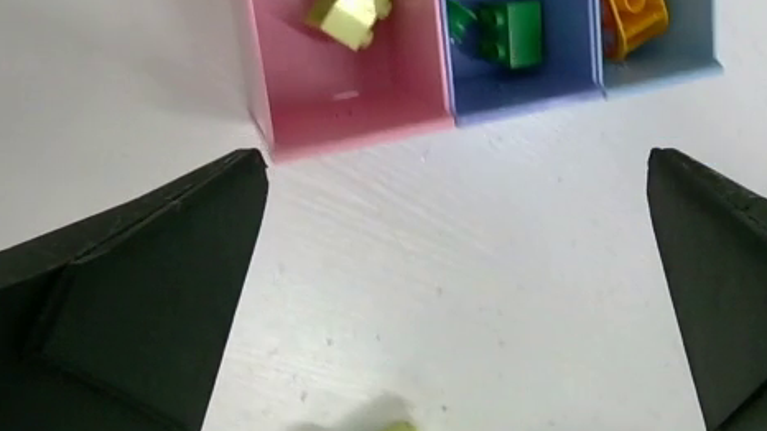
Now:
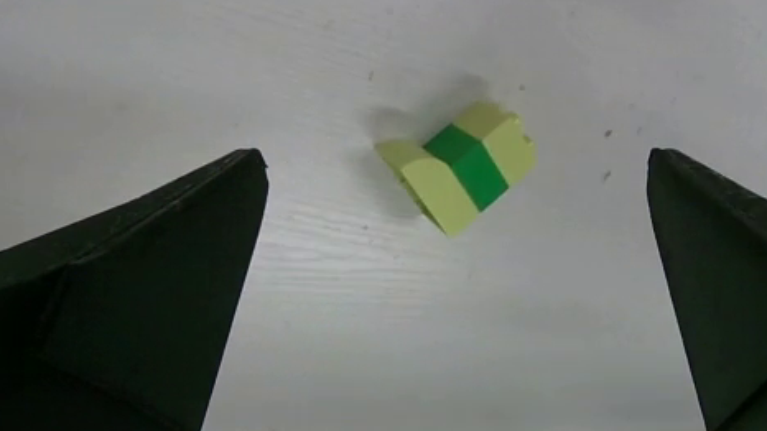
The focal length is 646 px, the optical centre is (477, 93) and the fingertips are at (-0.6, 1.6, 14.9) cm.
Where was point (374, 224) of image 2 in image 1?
out of view
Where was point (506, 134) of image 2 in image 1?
out of view
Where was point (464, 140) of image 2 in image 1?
out of view
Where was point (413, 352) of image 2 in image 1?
out of view
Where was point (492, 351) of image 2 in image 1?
out of view
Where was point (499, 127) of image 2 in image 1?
out of view
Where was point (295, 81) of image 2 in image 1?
[233, 398]
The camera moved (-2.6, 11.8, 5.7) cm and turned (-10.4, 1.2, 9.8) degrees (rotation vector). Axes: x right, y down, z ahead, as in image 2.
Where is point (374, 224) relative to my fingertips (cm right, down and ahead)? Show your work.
Match in image 1: out of view, so can't triangulate
Depth by eye ≈ 31.8 cm
Right of the camera = (x − centre x) × depth ÷ focal length = (374 − 477) × 31.8 ÷ 646 = -5.1 cm
Down from the camera = (y − centre y) × depth ÷ focal length = (224 − 93) × 31.8 ÷ 646 = 6.4 cm
Offset = (right, down, depth) − fingertips = (-5.1, 6.4, 31.8) − (-0.6, 1.6, 14.9) = (-4.5, 4.8, 16.9) cm
If I closed now, would that point be between the fingertips? no
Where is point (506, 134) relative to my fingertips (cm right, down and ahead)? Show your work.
Match in image 1: out of view, so can't triangulate
Depth by eye ≈ 30.6 cm
Right of the camera = (x − centre x) × depth ÷ focal length = (506 − 477) × 30.6 ÷ 646 = 1.4 cm
Down from the camera = (y − centre y) × depth ÷ focal length = (134 − 93) × 30.6 ÷ 646 = 1.9 cm
Offset = (right, down, depth) − fingertips = (1.4, 1.9, 30.6) − (-0.6, 1.6, 14.9) = (2.0, 0.3, 15.7) cm
If I closed now, would that point be between the fingertips? no
